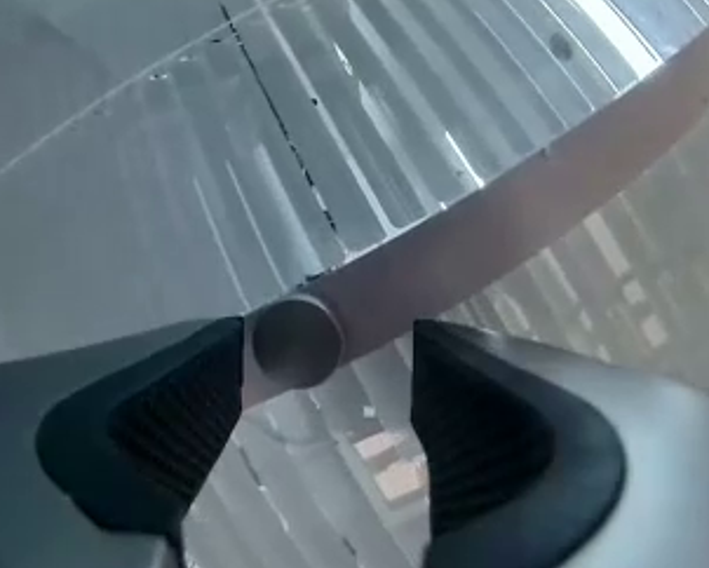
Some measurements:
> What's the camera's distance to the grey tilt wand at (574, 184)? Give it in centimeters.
Roughly 11.9 cm from the viewpoint.
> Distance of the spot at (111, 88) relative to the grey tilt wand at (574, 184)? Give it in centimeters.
I'd say 25.5 cm.
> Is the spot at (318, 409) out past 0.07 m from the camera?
yes
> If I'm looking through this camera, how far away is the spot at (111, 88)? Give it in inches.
Somewhere near 6.6 in.
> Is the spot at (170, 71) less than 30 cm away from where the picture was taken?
yes
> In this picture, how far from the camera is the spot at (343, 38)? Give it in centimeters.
Estimated at 15.7 cm.
